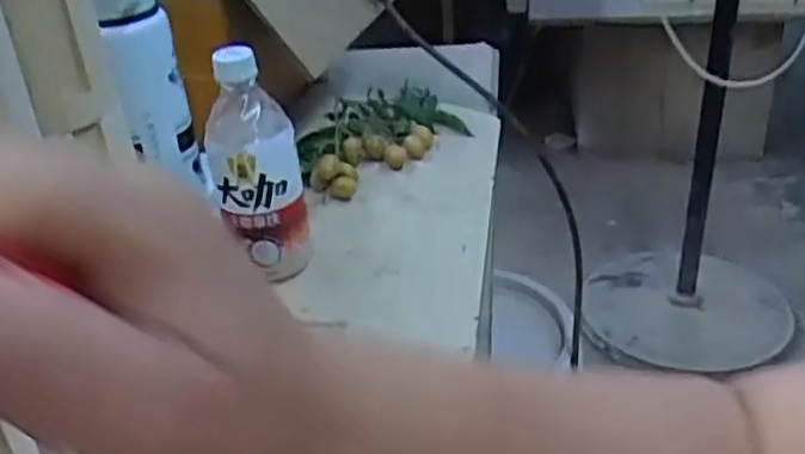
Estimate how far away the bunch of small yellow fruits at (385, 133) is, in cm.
87.1
